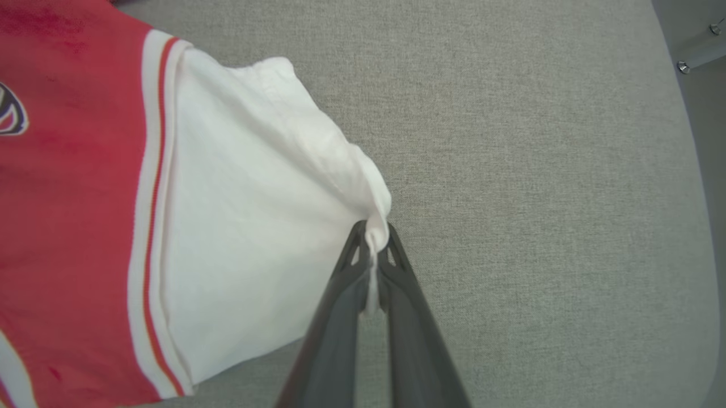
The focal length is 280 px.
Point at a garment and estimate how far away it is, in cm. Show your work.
Position in the image: (180, 166)
Edge pixels: (195, 50), (195, 382)
Span in pixels = 382 - 50 = 332 px
Real span ≈ 16.0 cm
Distance from the camera = focal length * real span / span in pixels = 280 * 16.0 / 332 = 13.5 cm
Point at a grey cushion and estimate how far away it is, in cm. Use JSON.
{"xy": [505, 101], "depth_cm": 17.1}
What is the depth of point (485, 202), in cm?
16.0
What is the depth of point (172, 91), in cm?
13.0
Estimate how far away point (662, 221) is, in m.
0.176
